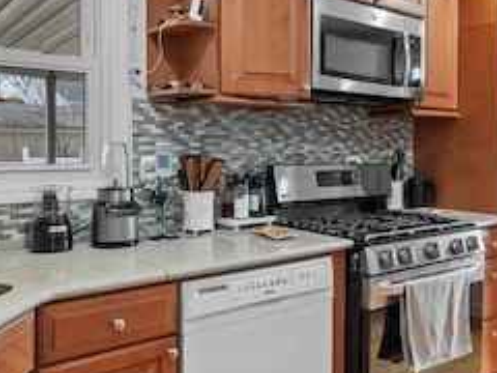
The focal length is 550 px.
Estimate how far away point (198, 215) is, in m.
2.281
